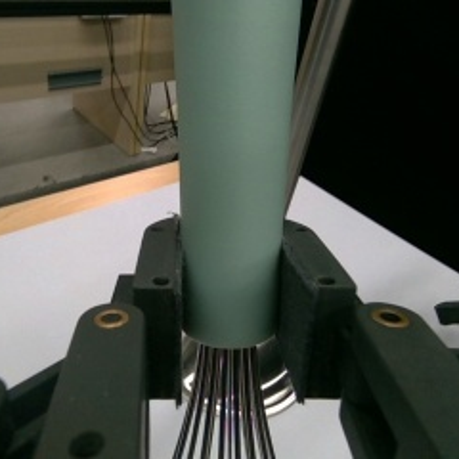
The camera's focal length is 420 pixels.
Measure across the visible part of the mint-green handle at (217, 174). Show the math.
Actual size ≈ 2.2 cm
Edges: (180, 174), (285, 174)
Size in the image = 285 − 180 = 105 px
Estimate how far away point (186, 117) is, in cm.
8.3
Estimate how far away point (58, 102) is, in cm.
226.2
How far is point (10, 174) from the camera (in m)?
1.665
